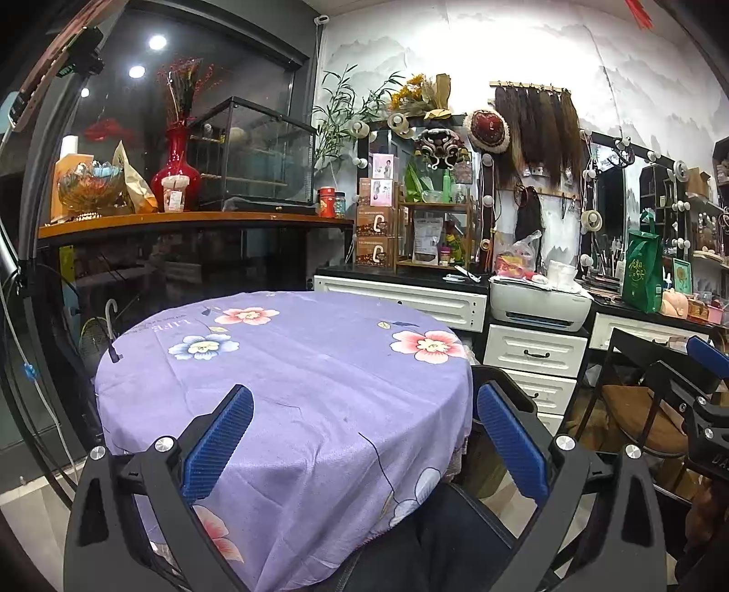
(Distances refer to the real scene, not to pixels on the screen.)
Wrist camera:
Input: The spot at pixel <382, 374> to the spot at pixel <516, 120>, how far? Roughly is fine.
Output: 141 centimetres.
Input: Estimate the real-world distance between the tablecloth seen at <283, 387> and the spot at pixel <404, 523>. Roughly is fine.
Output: 29 centimetres.
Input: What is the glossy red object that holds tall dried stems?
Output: A vase
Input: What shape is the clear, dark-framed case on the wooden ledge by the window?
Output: It is a rectangular box.
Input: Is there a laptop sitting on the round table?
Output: No, there isn't.
